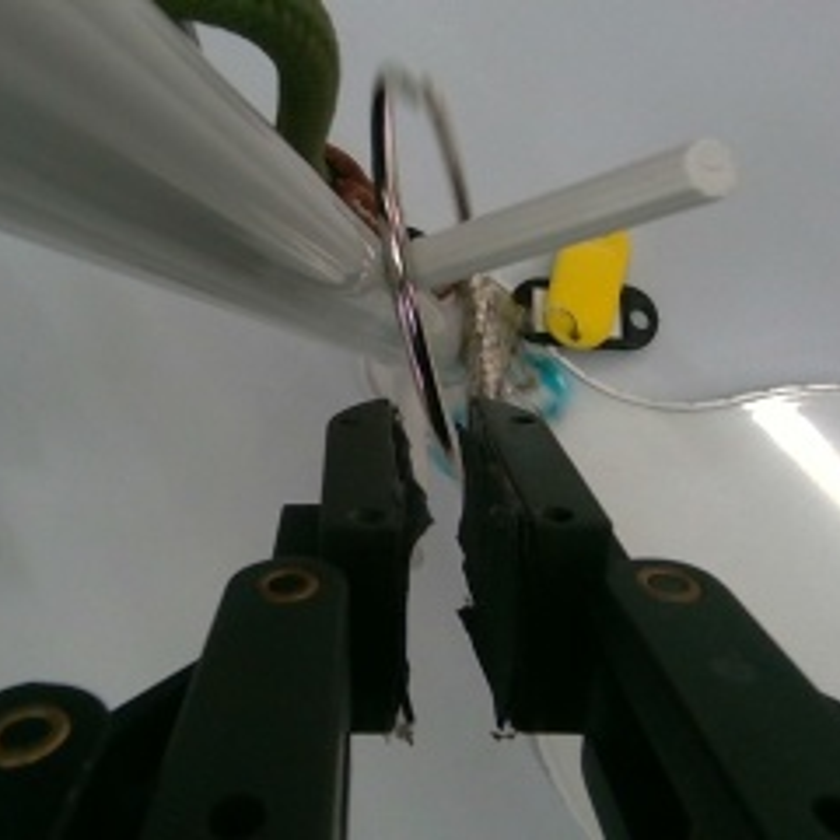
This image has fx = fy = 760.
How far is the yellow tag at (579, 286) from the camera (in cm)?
21.7
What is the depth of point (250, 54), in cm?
27.5
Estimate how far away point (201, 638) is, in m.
0.281
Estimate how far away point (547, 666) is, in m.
0.077
